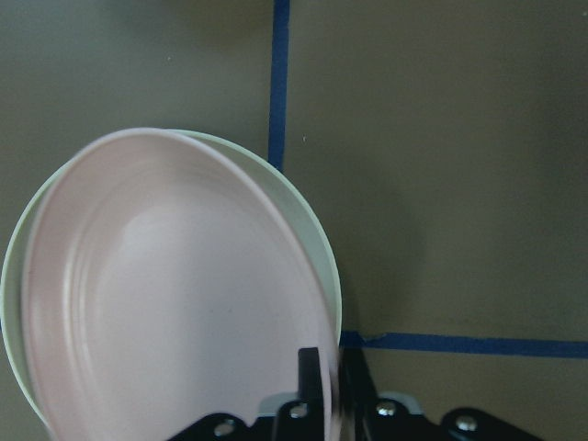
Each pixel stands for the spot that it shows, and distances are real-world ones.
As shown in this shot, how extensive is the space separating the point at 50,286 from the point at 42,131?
0.104 metres

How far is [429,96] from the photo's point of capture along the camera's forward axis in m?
0.254

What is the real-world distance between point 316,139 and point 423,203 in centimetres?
7.5

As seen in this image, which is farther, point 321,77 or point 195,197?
point 321,77

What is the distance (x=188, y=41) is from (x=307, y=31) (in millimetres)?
74

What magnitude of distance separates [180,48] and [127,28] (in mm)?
37

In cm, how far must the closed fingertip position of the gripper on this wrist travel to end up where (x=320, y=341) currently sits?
1.5

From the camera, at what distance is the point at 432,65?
25.4cm

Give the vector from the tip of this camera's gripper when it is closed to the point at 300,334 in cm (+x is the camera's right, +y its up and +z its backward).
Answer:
(-1.0, 0.0, -5.7)

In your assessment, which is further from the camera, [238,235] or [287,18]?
[287,18]

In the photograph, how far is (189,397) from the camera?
0.242 m

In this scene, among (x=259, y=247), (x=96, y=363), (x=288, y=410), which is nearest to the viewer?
(x=288, y=410)

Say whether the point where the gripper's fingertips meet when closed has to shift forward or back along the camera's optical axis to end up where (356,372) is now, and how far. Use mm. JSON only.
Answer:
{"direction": "back", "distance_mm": 22}

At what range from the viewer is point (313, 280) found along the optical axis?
0.216m

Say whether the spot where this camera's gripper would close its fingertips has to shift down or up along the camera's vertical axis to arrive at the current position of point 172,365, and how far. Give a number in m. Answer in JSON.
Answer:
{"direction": "down", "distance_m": 0.025}

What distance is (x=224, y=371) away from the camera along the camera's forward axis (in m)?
0.237

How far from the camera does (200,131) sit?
26.6 centimetres

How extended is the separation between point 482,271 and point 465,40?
0.137 metres

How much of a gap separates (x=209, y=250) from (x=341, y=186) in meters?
0.087

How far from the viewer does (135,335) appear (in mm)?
247

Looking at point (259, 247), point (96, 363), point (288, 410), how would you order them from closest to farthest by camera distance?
point (288, 410) < point (259, 247) < point (96, 363)

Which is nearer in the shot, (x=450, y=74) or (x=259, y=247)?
(x=259, y=247)

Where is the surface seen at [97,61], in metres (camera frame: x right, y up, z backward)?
(-0.127, 0.103, -0.272)

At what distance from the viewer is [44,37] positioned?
0.902 feet

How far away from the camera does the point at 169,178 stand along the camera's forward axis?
0.747ft

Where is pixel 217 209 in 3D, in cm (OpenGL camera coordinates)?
(-4.3, 0.7, -23.0)

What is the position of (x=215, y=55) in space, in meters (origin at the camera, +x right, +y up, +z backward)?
(-0.050, 0.104, -0.265)
